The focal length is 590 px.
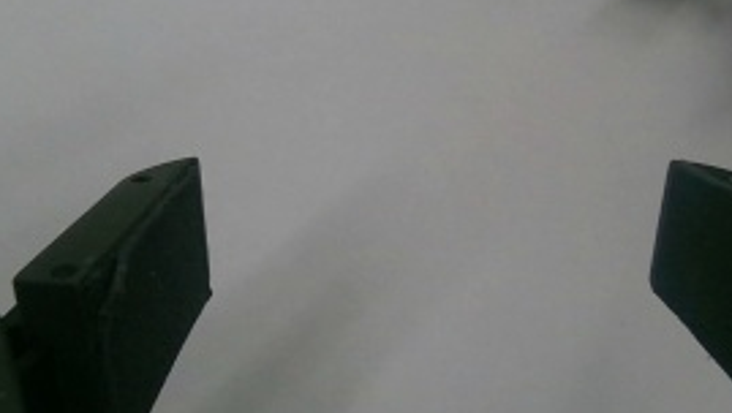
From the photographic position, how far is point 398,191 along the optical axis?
0.640 ft

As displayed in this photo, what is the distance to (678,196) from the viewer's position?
0.09 meters

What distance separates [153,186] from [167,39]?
13.3 cm

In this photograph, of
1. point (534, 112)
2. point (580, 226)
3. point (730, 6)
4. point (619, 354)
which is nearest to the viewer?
point (619, 354)

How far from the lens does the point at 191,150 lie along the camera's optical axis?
182 millimetres

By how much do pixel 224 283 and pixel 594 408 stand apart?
0.369 ft

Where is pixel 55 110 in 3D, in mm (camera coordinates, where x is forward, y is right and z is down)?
(177, -93, -29)

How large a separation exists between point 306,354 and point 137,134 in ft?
0.28

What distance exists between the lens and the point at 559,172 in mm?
220

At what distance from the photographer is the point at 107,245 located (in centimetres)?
7.2

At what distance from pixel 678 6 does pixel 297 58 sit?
0.723 feet

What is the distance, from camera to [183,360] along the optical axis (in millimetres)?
149

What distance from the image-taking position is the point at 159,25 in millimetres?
205

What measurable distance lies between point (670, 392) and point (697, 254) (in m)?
0.11

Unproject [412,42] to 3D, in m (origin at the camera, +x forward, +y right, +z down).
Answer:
(0.237, 0.019, -0.067)

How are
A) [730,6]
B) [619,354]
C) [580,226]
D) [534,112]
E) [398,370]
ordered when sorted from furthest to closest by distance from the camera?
[730,6] > [534,112] > [580,226] > [619,354] > [398,370]

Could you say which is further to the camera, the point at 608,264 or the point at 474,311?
the point at 608,264

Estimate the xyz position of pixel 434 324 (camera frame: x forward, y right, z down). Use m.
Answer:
(0.173, 0.020, 0.034)

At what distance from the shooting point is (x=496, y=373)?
170mm

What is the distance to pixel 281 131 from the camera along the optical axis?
0.20 metres

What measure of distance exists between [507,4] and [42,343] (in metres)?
0.25

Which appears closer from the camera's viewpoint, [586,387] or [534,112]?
[586,387]
